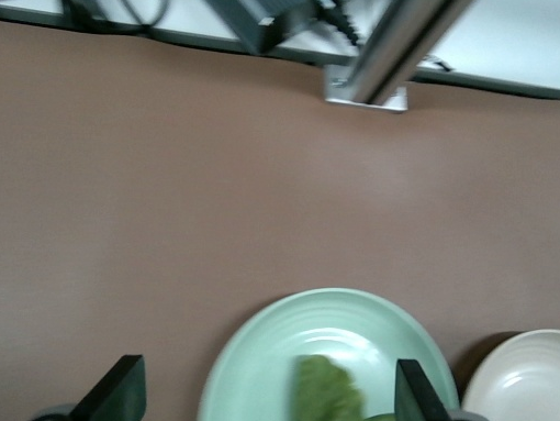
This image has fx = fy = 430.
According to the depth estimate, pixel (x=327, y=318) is 336 millimeters from the camera.
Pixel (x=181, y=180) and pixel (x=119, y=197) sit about 50 millimeters from each other.
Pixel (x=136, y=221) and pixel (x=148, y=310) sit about 70 millimeters from each other.
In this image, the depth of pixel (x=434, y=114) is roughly 440 millimeters.
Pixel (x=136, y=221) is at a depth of 338 millimeters.
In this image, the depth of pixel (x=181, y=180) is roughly 356 millimeters.
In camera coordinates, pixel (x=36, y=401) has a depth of 288 millimeters.
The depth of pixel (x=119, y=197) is 341 millimeters.
